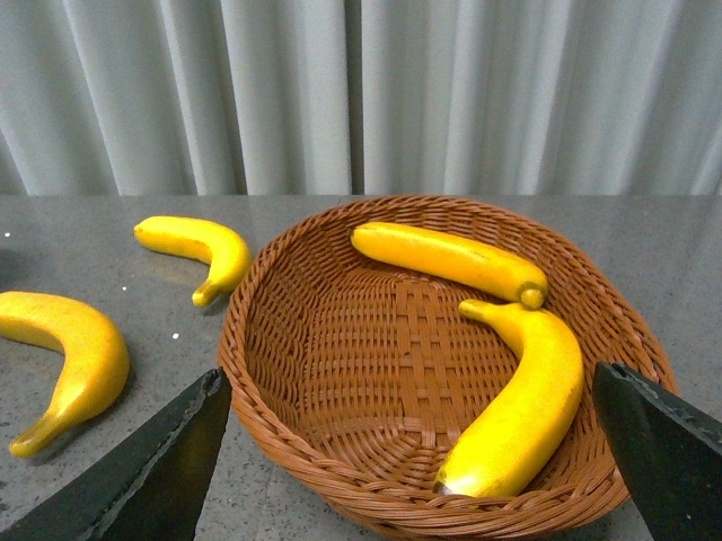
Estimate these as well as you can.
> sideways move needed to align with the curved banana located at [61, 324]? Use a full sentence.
The lateral offset of the curved banana located at [61, 324] from the gripper fingertips is 0.228 metres left.
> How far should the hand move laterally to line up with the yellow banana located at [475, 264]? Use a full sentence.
Lining my fingers up with the yellow banana located at [475, 264] takes a sideways move of 0.085 metres right.
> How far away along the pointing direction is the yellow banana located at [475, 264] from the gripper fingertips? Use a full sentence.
In the gripper's forward direction, the gap from the tips to the yellow banana located at [475, 264] measures 0.251 metres.
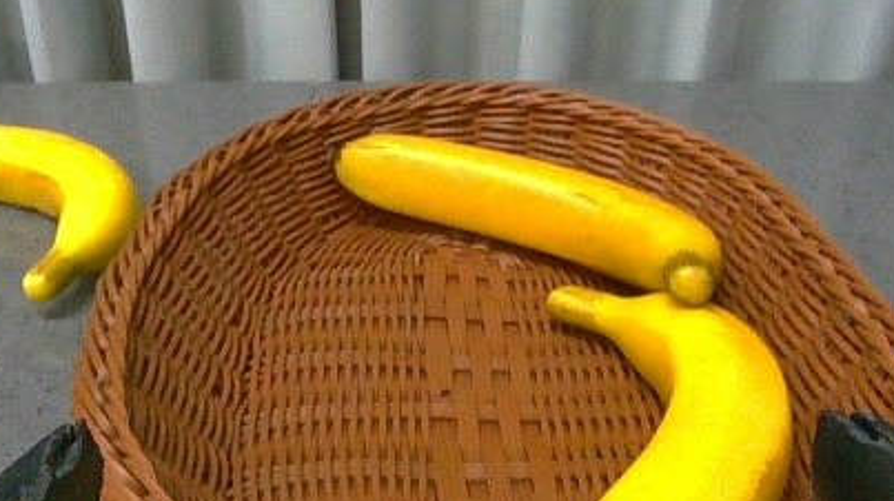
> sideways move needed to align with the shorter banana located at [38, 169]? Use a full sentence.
The lateral offset of the shorter banana located at [38, 169] from the gripper fingertips is 0.174 metres left.
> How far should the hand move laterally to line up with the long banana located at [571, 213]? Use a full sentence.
Lining my fingers up with the long banana located at [571, 213] takes a sideways move of 0.081 metres right.
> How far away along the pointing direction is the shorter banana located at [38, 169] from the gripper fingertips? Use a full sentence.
In the gripper's forward direction, the gap from the tips to the shorter banana located at [38, 169] measures 0.336 metres.
